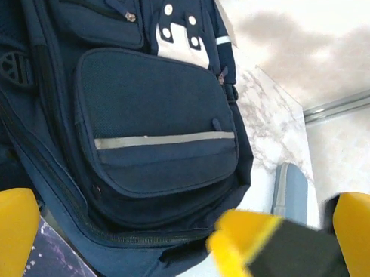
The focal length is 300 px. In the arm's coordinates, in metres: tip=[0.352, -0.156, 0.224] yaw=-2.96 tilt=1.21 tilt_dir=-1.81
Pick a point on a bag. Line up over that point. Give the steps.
Bag: at (131, 85)
Going straight down, the gripper lands at: (6, 237)
Offset right in the image ≈ 0.078 m
Offset up in the image ≈ 0.157 m
Image right, in the arm's axes = (cos(yaw), sin(yaw)) = (cos(-2.96), sin(-2.96)) = (-0.984, -0.181)
Image up, in the arm's axes = (-sin(yaw), cos(yaw)) = (0.181, -0.984)
Move = offset right · image right + offset up · image up = 0.078 · (-0.984, -0.181) + 0.157 · (0.181, -0.984) = (-0.048, -0.169) m
Target = tip + move = (0.352, -0.156) + (-0.048, -0.169) = (0.304, -0.325) m
Distance to move = √((-0.048)² + (-0.169)²) = 0.176 m
Lined up to begin with (within 0.02 m)? 0.176 ≥ 0.02, so no
